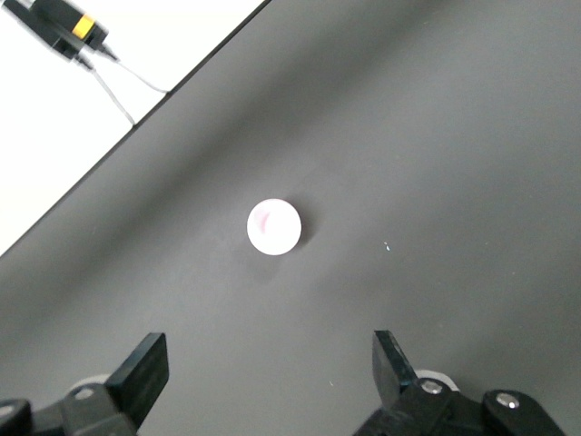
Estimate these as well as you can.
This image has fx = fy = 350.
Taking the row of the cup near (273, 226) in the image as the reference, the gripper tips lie below it.
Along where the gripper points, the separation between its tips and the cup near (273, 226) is 37 cm.
